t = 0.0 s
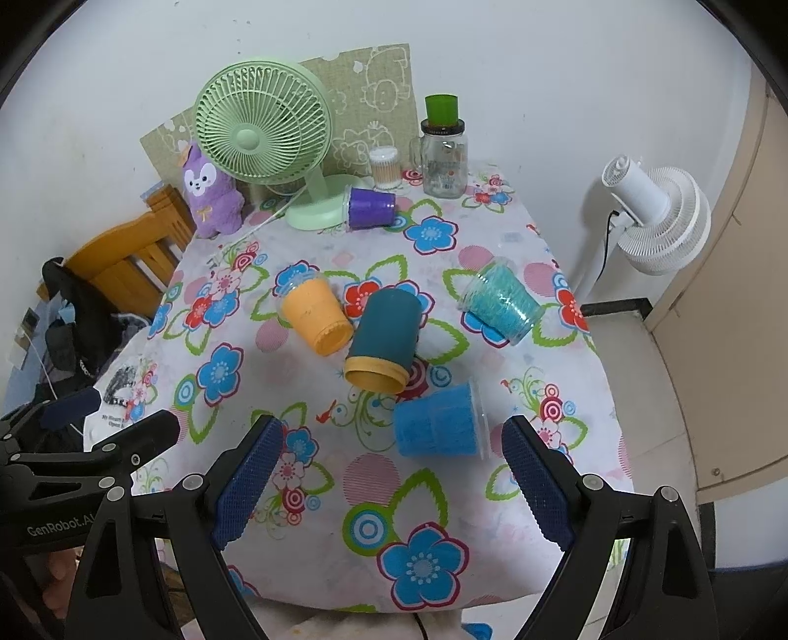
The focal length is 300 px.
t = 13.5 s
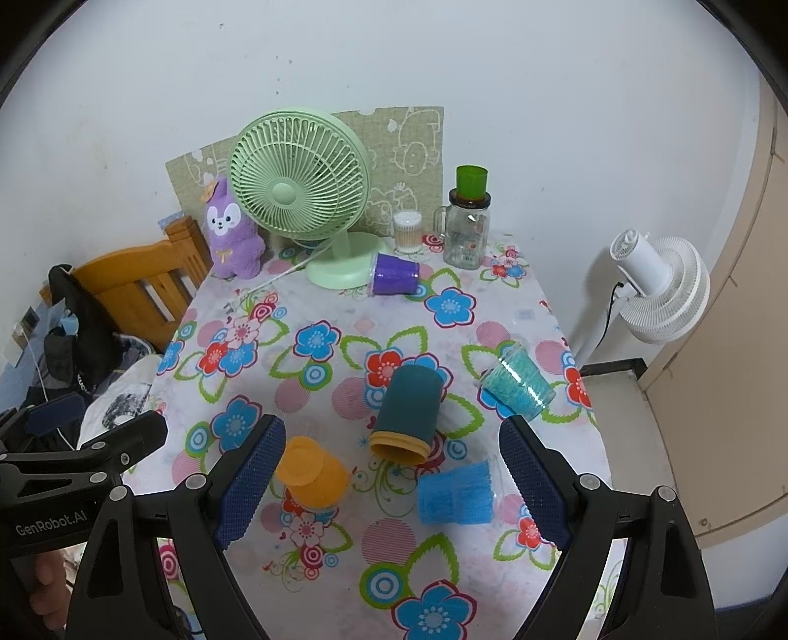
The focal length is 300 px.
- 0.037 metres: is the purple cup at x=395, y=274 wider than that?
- Yep.
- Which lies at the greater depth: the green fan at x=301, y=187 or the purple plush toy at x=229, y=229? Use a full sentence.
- Between the green fan at x=301, y=187 and the purple plush toy at x=229, y=229, the greater distance from the camera belongs to the purple plush toy.
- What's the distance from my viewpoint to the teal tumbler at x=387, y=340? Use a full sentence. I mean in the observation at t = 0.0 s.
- Relative to the camera, the teal tumbler at x=387, y=340 sits at a depth of 0.30 metres.
